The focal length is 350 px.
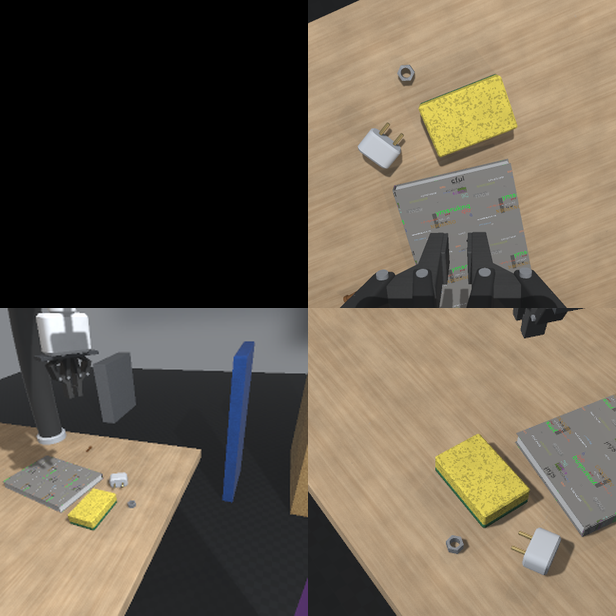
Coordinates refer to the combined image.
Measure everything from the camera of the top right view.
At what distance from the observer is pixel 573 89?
398 mm

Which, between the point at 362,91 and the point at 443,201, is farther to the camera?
the point at 443,201

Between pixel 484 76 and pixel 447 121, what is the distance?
0.07m

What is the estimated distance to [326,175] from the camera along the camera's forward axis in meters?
0.41

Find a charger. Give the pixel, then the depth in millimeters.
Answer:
(381, 147), 377 millimeters

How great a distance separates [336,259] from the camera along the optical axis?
1.455ft

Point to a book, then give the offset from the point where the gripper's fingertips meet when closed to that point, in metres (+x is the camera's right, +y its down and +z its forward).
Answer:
(462, 214), offset (0.002, 0.028, 0.251)

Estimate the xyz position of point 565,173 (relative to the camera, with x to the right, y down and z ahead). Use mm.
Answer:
(127, 24, 428)

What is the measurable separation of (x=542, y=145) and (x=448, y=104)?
128 mm

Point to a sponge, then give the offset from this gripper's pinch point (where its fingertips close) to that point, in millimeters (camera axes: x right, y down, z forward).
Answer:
[468, 115], offset (8, -87, 207)

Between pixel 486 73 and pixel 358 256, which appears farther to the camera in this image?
pixel 358 256

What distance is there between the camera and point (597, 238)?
459mm

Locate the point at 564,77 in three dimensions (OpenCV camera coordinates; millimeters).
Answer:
(116, -87, 393)

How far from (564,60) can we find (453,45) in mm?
124

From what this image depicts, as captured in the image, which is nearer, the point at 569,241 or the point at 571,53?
the point at 571,53

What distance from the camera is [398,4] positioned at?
0.36m

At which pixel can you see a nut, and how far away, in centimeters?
(402, 76), 37.3 centimeters

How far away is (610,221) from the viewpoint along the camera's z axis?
453mm

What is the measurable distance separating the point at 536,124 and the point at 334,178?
0.25 metres

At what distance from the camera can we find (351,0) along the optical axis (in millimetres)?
1194

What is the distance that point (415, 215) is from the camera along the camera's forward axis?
0.41m
